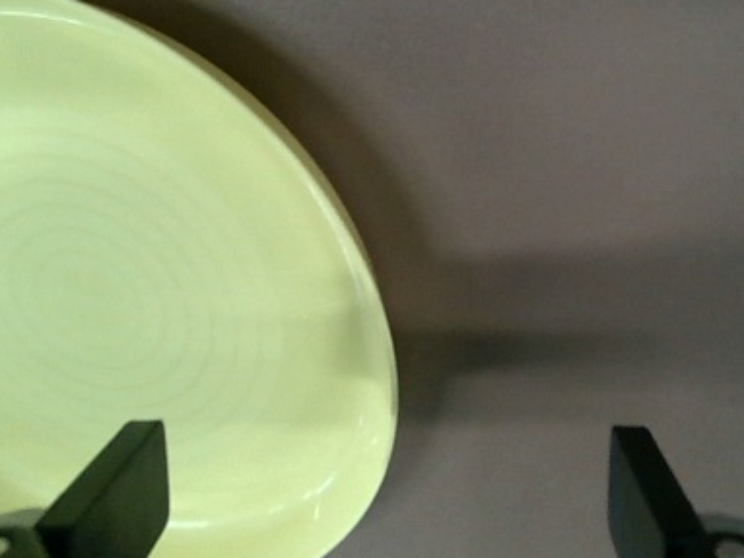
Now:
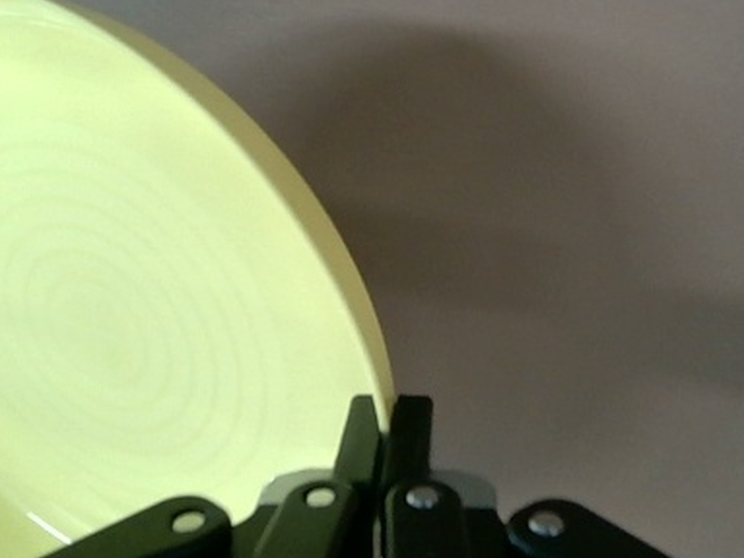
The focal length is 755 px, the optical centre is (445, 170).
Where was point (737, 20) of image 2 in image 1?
out of view
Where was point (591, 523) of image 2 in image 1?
on the gripper
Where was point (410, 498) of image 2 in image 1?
on the gripper
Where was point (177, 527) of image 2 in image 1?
on the gripper
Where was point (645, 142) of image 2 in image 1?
out of view
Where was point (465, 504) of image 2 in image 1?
on the gripper
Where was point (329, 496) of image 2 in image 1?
on the gripper
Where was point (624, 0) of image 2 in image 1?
out of view
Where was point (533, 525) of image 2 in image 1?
on the gripper
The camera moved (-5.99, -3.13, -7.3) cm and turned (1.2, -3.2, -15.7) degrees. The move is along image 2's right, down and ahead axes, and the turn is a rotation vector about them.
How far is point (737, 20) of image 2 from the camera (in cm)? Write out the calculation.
Same point in image 1: out of view, so can't triangulate
Depth ≈ 21.1 cm
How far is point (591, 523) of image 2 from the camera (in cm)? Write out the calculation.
Same point in image 1: it moves with the camera, so can't triangulate
Depth ≈ 11.0 cm
